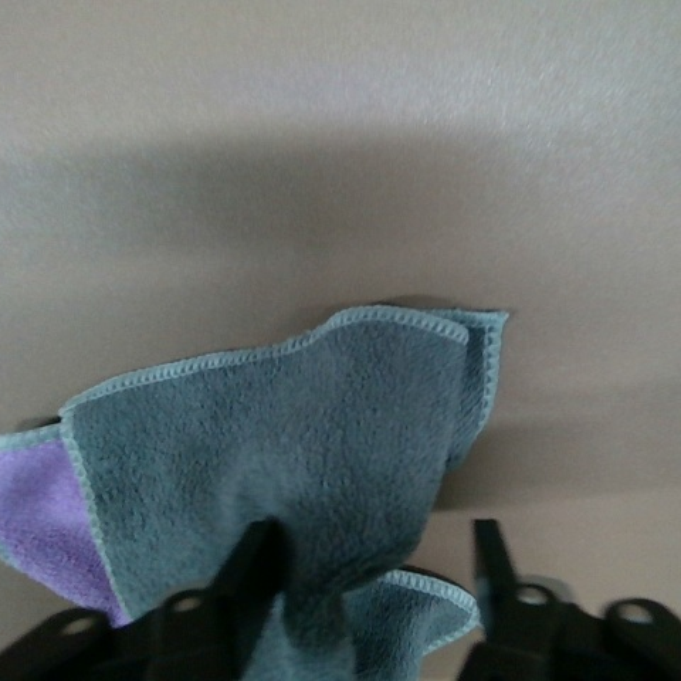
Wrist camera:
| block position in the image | Block not visible |
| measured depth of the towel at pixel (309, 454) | 15.5 cm |
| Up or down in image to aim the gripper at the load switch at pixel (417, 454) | Not in the image |
